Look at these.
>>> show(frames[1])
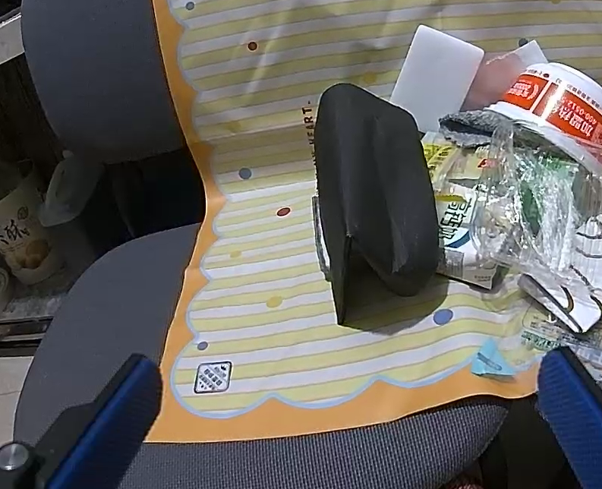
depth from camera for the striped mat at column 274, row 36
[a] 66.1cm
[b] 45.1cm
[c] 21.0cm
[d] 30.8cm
b
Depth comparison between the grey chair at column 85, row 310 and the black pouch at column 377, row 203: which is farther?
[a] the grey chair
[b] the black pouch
a
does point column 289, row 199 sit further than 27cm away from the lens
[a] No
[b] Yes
b
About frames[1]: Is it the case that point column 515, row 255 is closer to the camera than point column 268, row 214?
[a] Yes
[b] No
a
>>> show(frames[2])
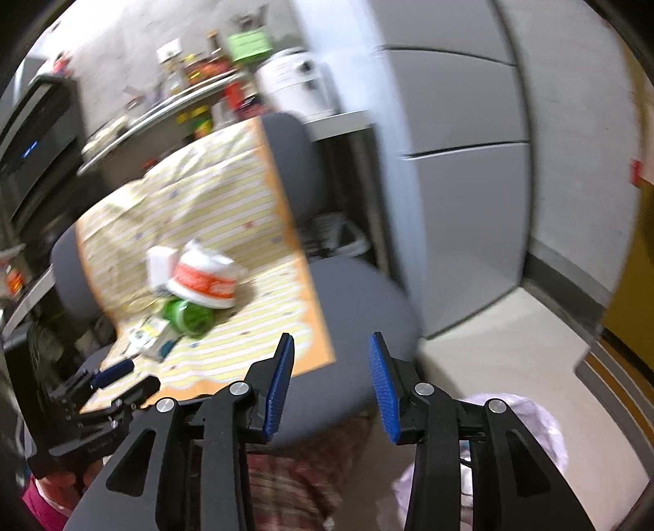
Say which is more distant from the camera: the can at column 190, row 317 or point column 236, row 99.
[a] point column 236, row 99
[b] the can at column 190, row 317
a
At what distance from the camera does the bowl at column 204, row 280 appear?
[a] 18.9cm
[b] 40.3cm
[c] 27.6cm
b
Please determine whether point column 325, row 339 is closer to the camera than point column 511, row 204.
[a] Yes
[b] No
a
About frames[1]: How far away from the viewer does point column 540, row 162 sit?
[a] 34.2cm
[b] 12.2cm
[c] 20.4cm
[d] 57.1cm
a
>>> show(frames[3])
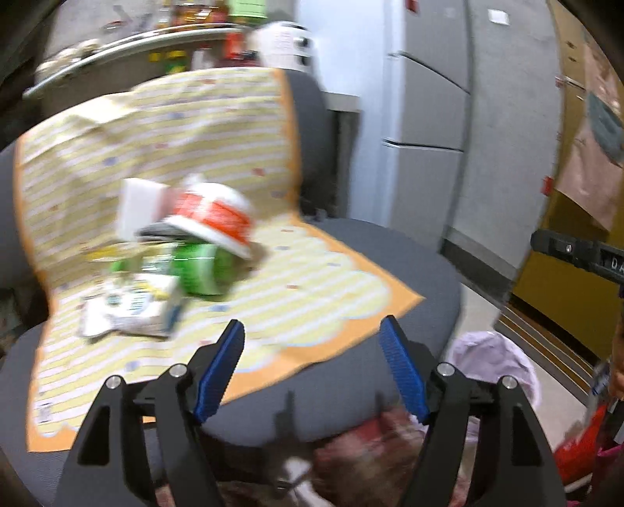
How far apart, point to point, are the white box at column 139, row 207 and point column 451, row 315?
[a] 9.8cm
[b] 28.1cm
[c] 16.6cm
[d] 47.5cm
d
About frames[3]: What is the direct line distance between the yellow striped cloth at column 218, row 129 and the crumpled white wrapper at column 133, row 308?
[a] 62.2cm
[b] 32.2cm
b
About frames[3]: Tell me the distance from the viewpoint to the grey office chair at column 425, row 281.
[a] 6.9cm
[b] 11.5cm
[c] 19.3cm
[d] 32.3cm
d
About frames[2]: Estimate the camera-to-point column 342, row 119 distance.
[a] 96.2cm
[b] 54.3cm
b
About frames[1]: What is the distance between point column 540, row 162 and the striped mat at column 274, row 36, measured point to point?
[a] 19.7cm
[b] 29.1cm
b
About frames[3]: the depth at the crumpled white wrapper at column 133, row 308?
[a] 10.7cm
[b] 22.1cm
b
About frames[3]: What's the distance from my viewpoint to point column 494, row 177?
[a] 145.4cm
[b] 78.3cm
b
